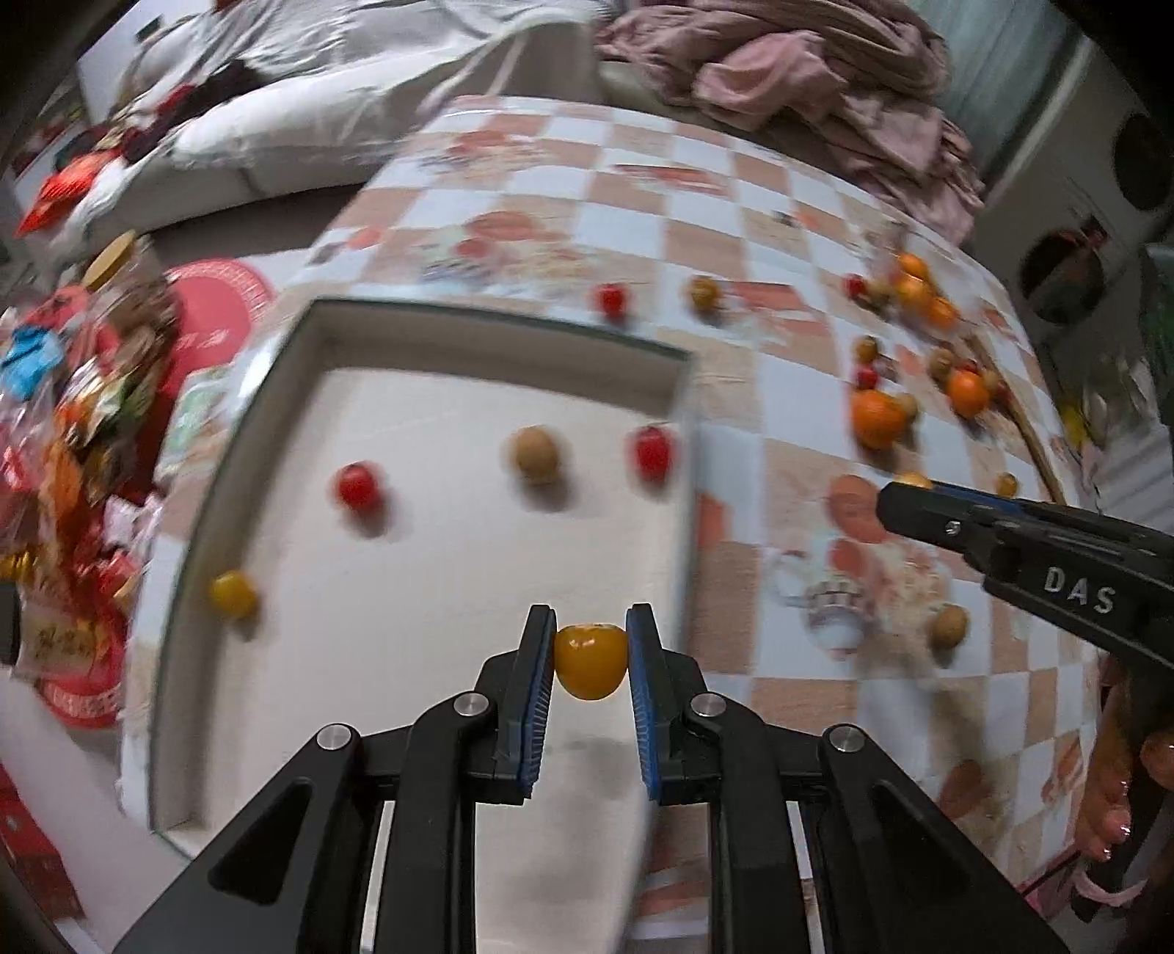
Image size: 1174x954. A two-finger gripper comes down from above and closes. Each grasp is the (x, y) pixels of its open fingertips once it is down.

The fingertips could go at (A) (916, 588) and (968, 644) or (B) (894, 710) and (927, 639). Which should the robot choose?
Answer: A

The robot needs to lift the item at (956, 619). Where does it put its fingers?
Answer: [[936, 591], [943, 667]]

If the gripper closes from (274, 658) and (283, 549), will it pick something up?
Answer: No

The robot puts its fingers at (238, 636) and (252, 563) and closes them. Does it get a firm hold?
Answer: Yes

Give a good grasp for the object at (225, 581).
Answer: [[237, 651], [249, 547]]

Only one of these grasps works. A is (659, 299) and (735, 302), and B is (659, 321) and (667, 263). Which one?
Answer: A

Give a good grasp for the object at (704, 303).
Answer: [[669, 288], [729, 314]]

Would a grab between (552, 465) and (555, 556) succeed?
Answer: No

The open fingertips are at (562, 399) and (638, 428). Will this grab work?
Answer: No

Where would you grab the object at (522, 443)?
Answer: [[487, 467], [583, 469]]

